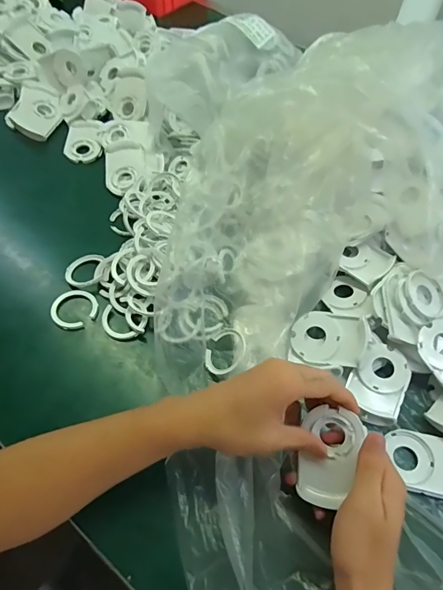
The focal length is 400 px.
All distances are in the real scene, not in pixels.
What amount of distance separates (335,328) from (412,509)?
18.6cm

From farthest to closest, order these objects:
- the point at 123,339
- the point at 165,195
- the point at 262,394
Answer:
the point at 165,195, the point at 123,339, the point at 262,394

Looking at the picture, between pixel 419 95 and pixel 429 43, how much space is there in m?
0.07

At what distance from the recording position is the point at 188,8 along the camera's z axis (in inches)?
42.08

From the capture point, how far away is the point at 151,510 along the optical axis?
1.140 feet

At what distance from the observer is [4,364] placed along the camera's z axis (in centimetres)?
43.4

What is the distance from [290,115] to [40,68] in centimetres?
47.3

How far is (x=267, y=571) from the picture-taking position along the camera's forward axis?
0.32 meters

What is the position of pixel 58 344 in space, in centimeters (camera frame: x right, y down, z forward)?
(-18.2, 5.6, 45.1)

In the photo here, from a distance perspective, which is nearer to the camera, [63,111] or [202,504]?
[202,504]

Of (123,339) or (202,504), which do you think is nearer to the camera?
(202,504)

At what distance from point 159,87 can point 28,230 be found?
284mm

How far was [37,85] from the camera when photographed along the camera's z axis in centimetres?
70.0

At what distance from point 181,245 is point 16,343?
0.21 metres

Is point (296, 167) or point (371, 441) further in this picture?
point (296, 167)

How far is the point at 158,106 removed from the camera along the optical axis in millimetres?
616

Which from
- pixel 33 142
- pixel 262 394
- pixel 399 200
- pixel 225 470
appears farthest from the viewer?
pixel 33 142

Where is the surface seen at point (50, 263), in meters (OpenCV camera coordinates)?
(-0.217, -0.039, 0.519)

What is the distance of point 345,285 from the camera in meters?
0.49

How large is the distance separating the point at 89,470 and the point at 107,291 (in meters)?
0.22

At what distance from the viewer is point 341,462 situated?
0.33m

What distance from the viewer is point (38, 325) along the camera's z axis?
18.20 inches

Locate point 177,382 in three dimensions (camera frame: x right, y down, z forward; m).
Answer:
(-0.046, 0.093, 0.419)
